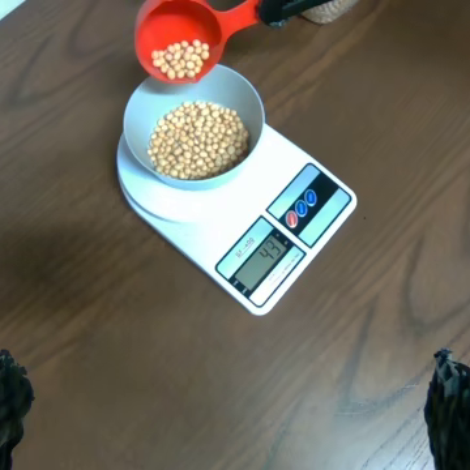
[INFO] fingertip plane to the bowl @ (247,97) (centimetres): 32.6
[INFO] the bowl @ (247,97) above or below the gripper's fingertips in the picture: above
